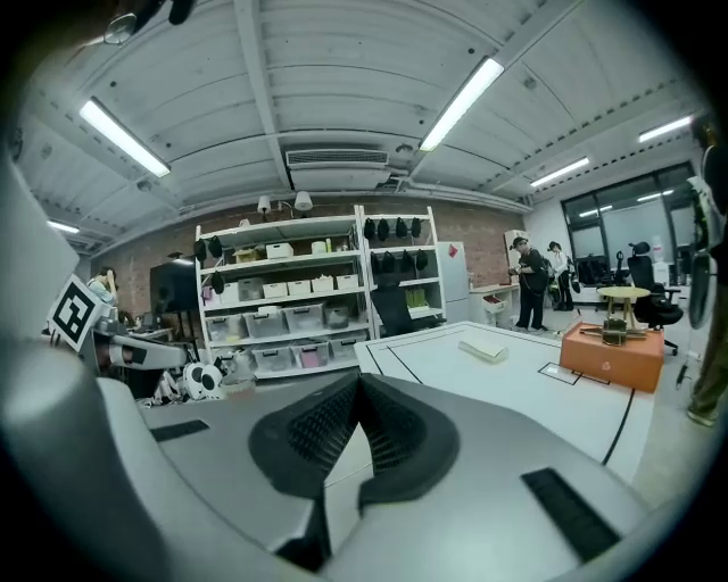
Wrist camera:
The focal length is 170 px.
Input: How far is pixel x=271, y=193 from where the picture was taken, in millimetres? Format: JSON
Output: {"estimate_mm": 2233}
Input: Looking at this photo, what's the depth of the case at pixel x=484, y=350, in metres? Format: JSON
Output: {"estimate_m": 0.413}
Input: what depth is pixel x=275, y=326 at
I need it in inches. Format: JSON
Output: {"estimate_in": 68.9}
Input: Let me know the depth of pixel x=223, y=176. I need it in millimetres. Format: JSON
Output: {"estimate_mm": 1869}
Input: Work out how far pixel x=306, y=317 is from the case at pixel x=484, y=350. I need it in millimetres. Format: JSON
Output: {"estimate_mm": 1709}
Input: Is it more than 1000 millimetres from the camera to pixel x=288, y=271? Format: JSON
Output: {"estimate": true}
